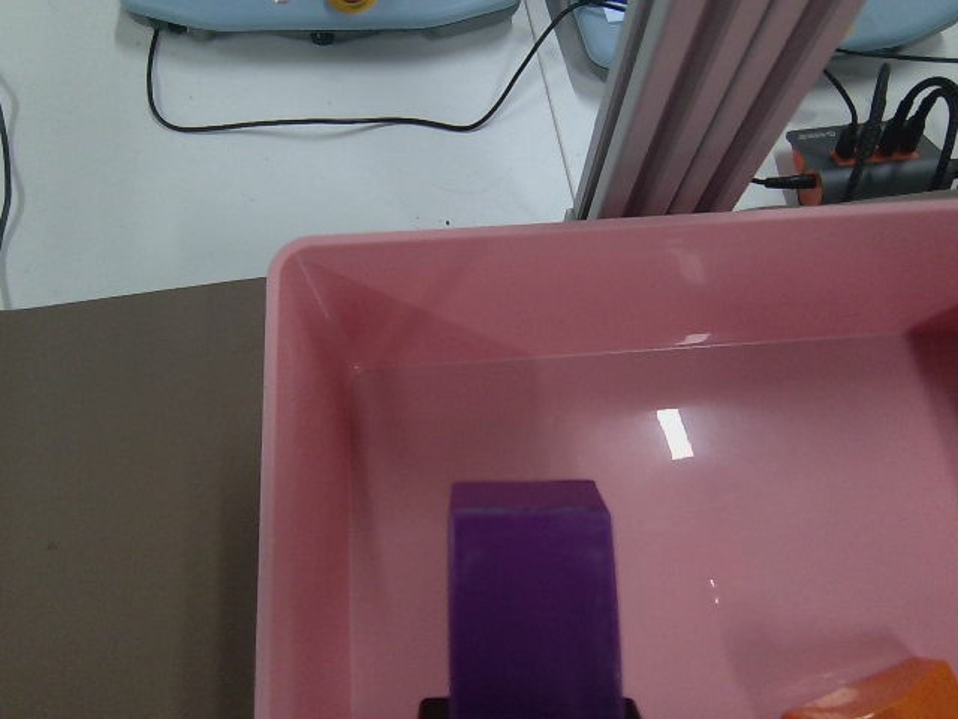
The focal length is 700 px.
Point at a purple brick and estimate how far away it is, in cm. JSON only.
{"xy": [533, 607], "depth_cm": 12.9}
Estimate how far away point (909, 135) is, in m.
0.46
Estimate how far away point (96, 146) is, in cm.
49.8
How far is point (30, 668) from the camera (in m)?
0.28
